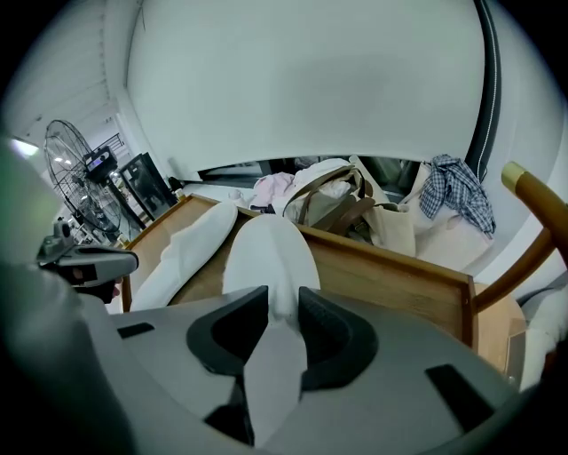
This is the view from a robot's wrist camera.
The distance between the lens and point [218, 179] is 1186 mm.
The Euclidean distance from point [218, 179] to point [336, 291] measures 1372 mm.
The distance between the lens and point [388, 193] is 535 mm.
